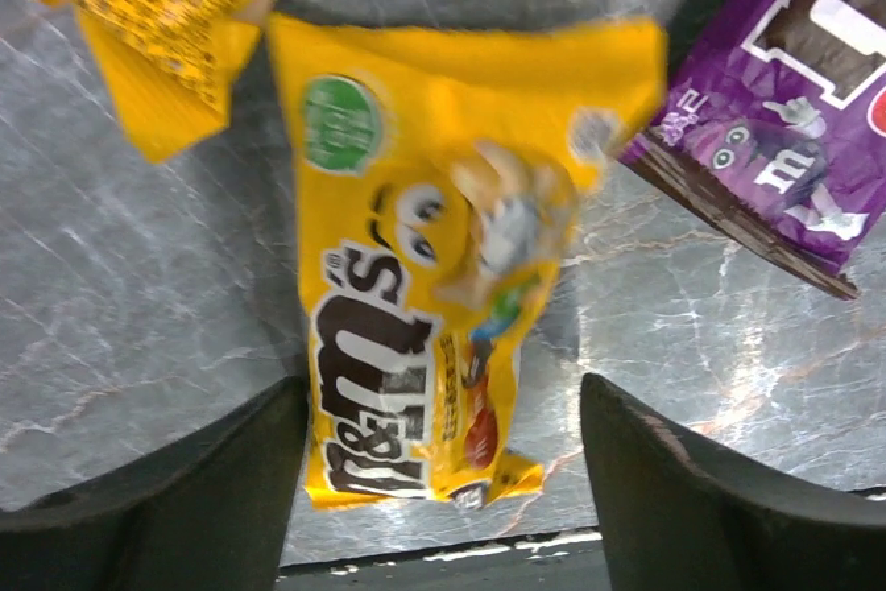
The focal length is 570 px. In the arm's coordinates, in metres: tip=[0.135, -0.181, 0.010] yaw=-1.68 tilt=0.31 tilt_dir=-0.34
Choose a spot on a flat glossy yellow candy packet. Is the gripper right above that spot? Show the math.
Flat glossy yellow candy packet: at (408, 330)
Where the gripper would land: (440, 389)
Offset right in the image ≈ -0.008 m
Offset up in the image ≈ 0.037 m
Image right, in the arm's axes = (cos(yaw), sin(yaw)) = (cos(-1.68), sin(-1.68)) = (-0.109, -0.994)
Image up, in the arm's axes = (-sin(yaw), cos(yaw)) = (0.994, -0.109)
Move = offset right · image right + offset up · image up = -0.008 · (-0.109, -0.994) + 0.037 · (0.994, -0.109) = (0.038, 0.004) m
New position = tip + move = (0.135, -0.181) + (0.038, 0.004) = (0.173, -0.177) m
Length of the move = √(0.038² + 0.004²) = 0.038 m
Lined up (within 0.02 m)? 0.038 ≥ 0.02, so no
